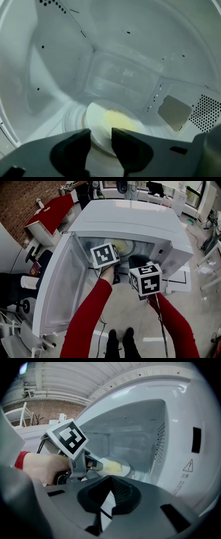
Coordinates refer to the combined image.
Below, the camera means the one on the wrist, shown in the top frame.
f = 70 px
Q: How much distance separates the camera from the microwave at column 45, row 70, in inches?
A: roughly 2.9 inches
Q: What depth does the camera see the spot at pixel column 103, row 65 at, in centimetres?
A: roughly 25.0 centimetres
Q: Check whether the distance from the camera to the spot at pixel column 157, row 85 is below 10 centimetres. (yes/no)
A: no
